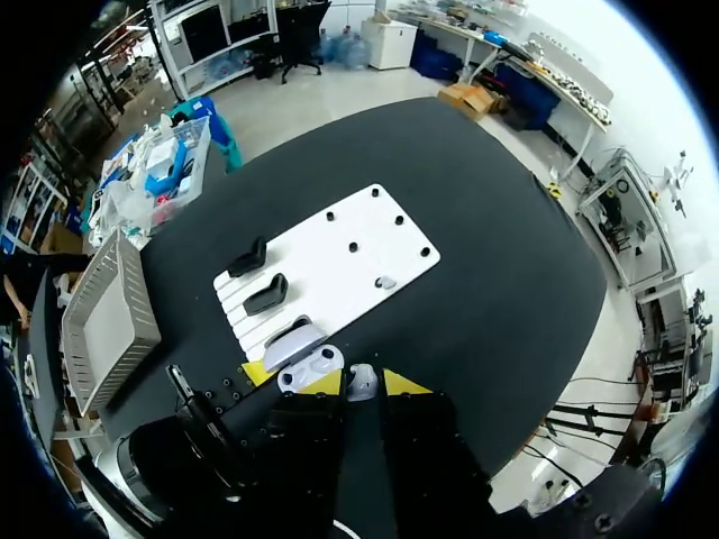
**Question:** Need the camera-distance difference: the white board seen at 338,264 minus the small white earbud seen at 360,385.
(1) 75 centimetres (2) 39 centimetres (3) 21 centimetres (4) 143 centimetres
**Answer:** 3

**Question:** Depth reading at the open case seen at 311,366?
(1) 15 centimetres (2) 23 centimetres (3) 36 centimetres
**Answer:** 1

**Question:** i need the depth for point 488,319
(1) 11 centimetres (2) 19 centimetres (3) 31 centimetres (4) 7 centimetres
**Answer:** 3

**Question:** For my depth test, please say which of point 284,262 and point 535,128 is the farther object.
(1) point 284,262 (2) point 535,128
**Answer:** 2

